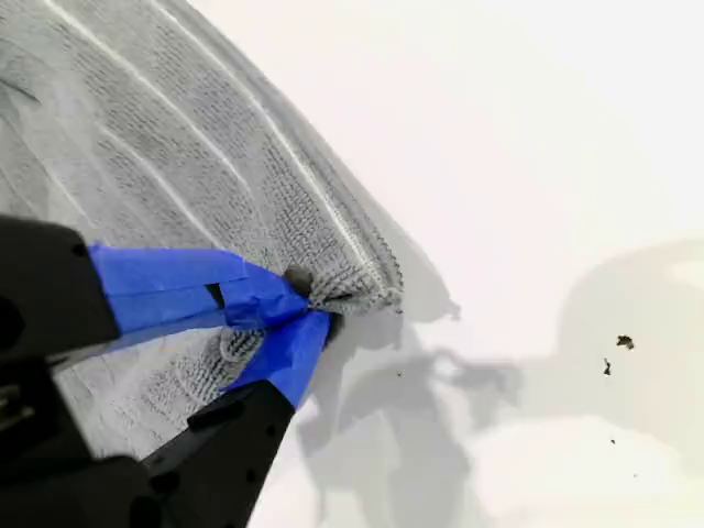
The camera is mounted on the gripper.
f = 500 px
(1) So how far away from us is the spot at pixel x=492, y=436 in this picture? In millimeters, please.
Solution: About 161 millimeters.
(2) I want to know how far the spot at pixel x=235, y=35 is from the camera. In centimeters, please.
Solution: 17.0 centimeters or so.
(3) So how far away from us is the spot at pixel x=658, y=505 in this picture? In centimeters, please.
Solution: Looks like 14.0 centimeters.
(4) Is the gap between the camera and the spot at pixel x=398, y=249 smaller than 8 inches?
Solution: Yes.
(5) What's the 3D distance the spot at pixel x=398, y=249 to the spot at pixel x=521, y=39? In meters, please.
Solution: Estimated: 0.069 meters.
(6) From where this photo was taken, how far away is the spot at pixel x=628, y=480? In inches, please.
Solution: Depth: 5.6 inches.
